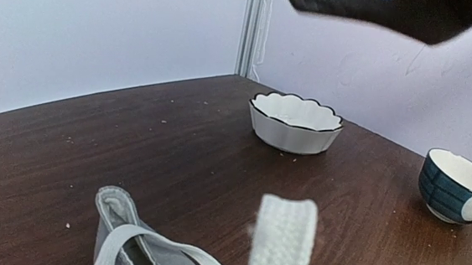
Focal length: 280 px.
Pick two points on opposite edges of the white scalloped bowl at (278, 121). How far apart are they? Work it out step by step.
Actual span ≈ 12.2 cm
Edge pixels: (251, 112), (336, 136)
Span in pixels = √((336 − 251)² + (136 − 112)²) = 88 px
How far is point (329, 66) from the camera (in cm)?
62.2
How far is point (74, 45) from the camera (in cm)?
40.9
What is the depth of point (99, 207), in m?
0.127
